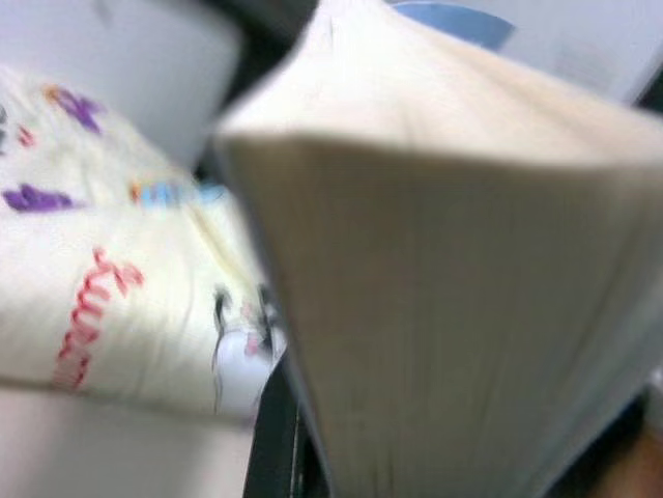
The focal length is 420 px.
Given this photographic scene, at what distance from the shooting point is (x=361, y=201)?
51 millimetres

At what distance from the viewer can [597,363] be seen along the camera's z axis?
0.167ft

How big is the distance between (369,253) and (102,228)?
1.475 ft

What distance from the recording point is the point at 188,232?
0.501 meters

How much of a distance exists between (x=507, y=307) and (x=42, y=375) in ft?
1.361

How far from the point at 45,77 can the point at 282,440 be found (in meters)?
0.970

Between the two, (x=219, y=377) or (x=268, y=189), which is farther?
(x=219, y=377)

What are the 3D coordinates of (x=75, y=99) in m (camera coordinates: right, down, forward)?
(-0.516, -0.295, 0.843)

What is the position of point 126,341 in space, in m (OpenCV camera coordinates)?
(-0.177, 0.082, 0.362)

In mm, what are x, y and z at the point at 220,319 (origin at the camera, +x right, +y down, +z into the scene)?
(-106, 68, 398)

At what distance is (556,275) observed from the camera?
48 millimetres

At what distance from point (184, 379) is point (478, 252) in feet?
1.267

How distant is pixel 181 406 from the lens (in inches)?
15.50

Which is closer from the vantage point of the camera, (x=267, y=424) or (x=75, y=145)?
(x=267, y=424)

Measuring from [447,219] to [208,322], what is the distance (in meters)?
0.372

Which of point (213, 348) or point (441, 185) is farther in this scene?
point (213, 348)

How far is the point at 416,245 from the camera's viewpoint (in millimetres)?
49

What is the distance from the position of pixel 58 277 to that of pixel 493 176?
39.1 cm

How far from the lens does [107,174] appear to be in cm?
70.2

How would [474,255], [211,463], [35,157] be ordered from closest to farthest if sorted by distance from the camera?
1. [474,255]
2. [211,463]
3. [35,157]

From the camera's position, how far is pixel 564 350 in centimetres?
5.0

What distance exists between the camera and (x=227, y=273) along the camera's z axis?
45.6cm

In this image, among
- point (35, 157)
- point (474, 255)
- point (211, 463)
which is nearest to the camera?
point (474, 255)
